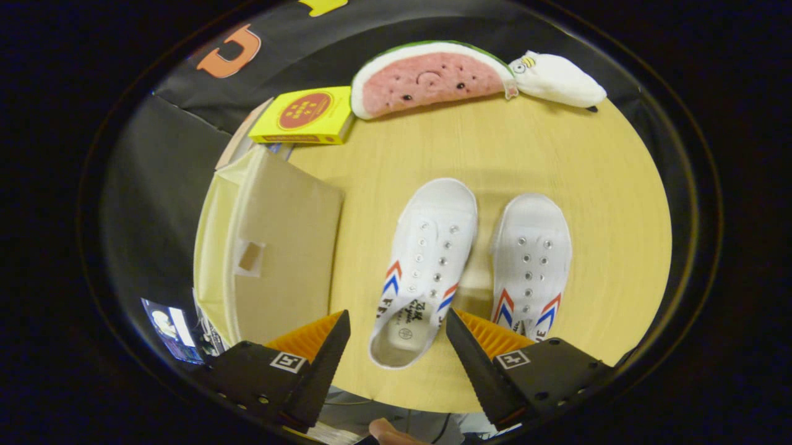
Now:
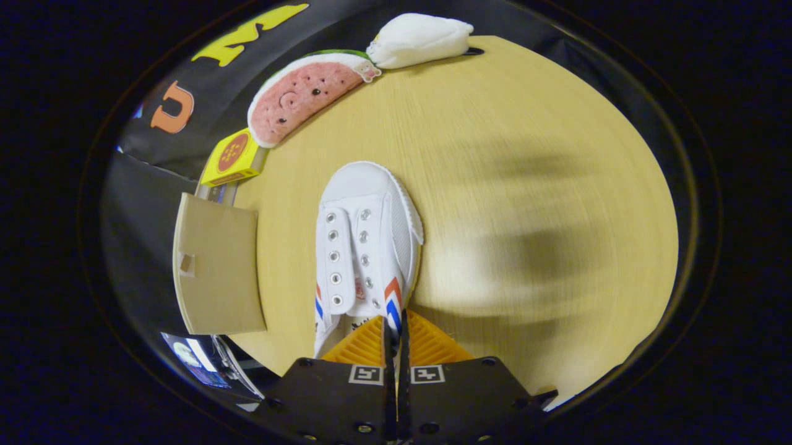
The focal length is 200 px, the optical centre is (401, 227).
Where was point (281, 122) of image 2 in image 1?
[405, 99]
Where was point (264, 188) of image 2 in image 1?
[357, 163]
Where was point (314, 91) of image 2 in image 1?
[459, 85]
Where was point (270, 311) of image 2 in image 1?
[353, 308]
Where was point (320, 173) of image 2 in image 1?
[465, 178]
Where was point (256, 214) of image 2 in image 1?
[343, 194]
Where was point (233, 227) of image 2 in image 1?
[317, 202]
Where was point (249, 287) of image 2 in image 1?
[322, 277]
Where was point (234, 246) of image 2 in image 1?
[315, 227]
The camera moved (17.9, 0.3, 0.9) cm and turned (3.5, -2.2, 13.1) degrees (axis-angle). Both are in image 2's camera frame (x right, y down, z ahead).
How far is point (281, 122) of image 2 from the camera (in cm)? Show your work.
Match in image 1: (405, 99)
Lens distortion: too large to triangulate
Depth by eye: about 25.9 cm
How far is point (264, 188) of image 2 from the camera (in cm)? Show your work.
Match in image 1: (357, 163)
Lens distortion: too large to triangulate
Depth by eye: about 31.1 cm
